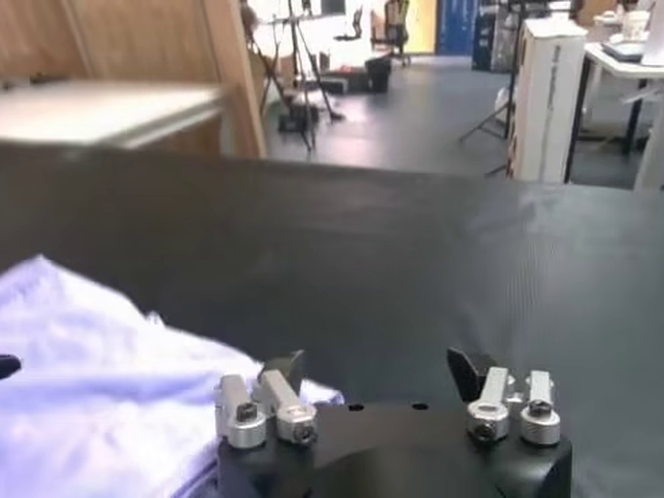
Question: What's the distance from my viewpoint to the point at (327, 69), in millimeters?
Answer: 5075

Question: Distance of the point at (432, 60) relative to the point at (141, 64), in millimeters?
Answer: 5778

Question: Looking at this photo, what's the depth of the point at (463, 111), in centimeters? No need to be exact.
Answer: 403

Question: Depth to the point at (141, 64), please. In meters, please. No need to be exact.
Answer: 1.57

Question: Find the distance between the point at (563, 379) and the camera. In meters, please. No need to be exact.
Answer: 0.25

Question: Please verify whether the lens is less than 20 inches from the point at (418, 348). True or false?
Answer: true

